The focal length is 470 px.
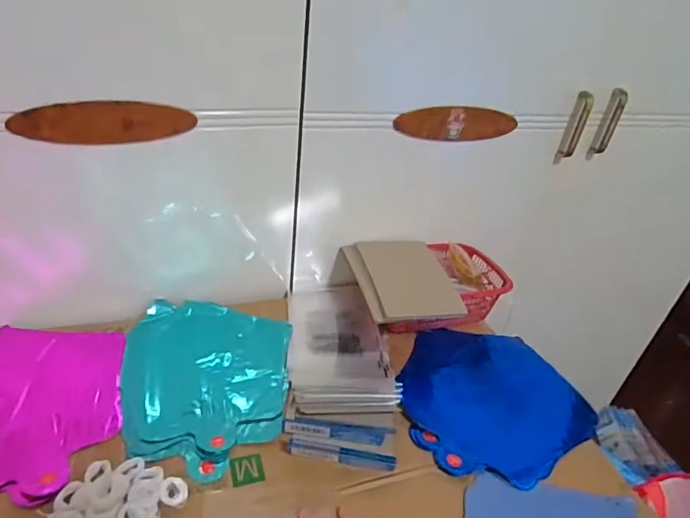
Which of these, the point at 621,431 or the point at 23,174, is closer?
the point at 23,174

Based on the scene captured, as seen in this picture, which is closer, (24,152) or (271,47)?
(24,152)

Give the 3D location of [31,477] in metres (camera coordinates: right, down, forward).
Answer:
(-0.314, 0.218, 0.463)

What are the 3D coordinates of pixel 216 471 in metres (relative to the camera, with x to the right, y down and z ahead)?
(-0.133, 0.221, 0.484)

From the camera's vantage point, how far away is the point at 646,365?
178.8 cm

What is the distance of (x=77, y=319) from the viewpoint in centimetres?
66.0

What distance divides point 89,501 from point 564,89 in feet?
2.713

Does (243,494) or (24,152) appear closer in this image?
(243,494)

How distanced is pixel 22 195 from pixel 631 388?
2054mm

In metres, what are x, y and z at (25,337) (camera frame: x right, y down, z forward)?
(-0.424, 0.104, 0.614)

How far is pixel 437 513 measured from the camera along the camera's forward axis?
48.0cm

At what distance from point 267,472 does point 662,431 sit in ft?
6.292

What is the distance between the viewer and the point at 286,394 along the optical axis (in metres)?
0.576

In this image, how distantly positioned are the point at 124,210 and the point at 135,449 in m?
0.319

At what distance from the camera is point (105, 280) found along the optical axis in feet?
2.122

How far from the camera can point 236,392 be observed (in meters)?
0.572

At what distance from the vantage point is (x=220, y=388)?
0.573 m

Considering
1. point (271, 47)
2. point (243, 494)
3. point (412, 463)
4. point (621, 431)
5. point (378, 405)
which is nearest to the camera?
point (243, 494)

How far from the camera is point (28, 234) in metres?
0.592

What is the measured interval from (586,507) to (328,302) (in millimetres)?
428

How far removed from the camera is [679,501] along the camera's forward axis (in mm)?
737

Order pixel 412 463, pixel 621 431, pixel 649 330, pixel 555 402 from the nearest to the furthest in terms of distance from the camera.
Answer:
pixel 412 463 < pixel 555 402 < pixel 621 431 < pixel 649 330
